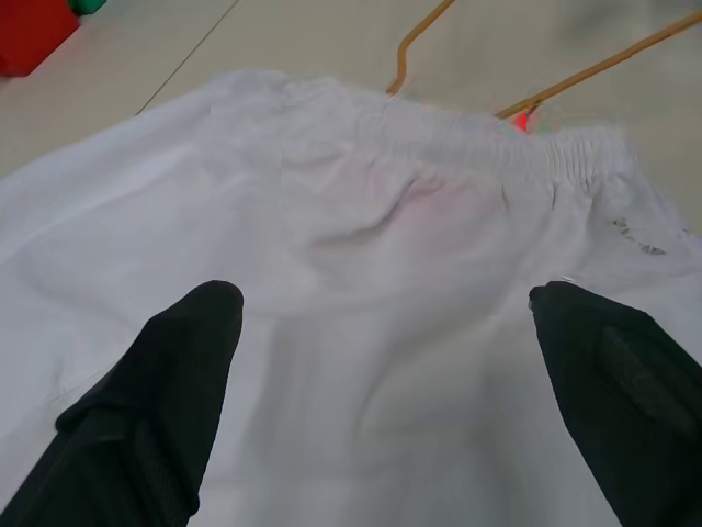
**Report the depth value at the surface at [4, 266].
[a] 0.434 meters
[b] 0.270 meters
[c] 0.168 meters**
[b] 0.270 meters

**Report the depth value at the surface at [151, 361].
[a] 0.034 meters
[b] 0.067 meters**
[b] 0.067 meters

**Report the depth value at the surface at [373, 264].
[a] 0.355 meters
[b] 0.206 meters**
[b] 0.206 meters

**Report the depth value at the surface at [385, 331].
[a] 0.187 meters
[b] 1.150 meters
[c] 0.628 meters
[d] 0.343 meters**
[a] 0.187 meters

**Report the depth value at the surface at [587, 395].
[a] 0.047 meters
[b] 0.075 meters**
[b] 0.075 meters

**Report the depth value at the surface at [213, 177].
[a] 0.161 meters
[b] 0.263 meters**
[b] 0.263 meters

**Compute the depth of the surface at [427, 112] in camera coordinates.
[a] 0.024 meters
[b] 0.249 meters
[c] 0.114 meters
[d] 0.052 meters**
[b] 0.249 meters

